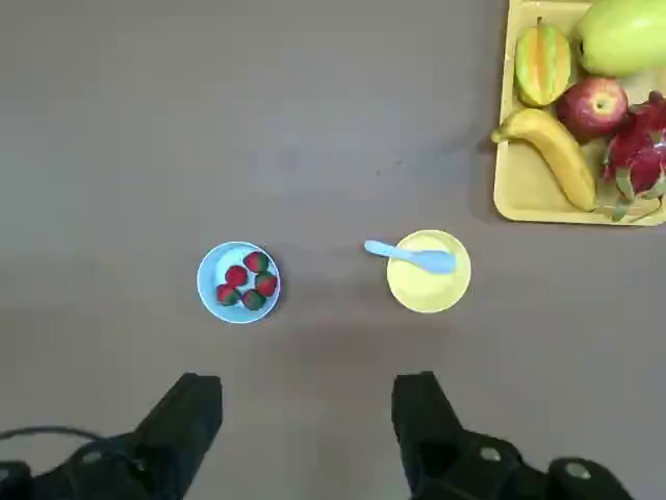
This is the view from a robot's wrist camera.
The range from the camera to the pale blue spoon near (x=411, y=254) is 587 mm.
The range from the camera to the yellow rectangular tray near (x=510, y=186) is 598 mm.
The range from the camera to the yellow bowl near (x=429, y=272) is 613 mm.
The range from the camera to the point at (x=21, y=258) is 619 mm.
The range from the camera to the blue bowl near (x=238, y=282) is 595 mm.
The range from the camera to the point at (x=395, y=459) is 655 mm.
